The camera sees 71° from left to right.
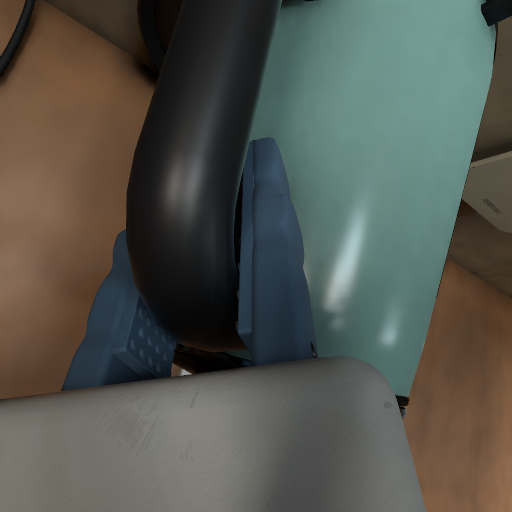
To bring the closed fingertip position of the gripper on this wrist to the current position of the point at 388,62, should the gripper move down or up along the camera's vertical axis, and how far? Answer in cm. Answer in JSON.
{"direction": "up", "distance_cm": 4.3}

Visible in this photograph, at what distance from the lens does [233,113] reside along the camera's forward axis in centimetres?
7.5

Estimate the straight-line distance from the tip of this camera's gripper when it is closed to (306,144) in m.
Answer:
0.024

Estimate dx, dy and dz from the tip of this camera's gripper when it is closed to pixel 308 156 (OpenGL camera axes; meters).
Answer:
(0.022, 0.005, -0.003)

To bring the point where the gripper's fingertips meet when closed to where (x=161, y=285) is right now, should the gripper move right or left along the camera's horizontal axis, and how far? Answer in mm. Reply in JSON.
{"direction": "left", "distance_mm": 18}

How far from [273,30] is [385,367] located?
11.5cm

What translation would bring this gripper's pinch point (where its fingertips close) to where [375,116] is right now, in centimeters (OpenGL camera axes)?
(4.7, 2.1, -0.4)

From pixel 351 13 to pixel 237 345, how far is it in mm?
135

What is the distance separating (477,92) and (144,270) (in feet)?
0.556

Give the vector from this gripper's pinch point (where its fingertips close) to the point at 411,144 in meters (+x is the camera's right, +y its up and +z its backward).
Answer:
(0.062, 0.011, -0.006)

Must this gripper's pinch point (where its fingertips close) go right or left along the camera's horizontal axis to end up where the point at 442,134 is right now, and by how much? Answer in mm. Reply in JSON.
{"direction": "right", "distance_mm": 78}

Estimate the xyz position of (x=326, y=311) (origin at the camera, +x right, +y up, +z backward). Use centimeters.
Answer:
(2.5, -2.0, -12.7)

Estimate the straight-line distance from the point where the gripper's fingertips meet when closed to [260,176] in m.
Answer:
0.025

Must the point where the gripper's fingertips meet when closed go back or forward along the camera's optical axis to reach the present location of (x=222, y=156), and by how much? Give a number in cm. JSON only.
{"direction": "back", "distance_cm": 6.0}

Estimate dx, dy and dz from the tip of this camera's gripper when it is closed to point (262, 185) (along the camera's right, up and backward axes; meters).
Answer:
(0.004, -0.012, 0.027)

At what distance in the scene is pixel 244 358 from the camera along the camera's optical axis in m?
0.128

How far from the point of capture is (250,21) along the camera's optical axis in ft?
0.258

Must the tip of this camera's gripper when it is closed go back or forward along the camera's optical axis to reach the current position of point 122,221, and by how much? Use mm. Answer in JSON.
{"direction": "forward", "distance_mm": 191}

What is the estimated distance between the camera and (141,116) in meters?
0.344

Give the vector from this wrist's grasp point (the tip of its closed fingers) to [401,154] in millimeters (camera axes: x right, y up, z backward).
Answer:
(57, 6, -5)
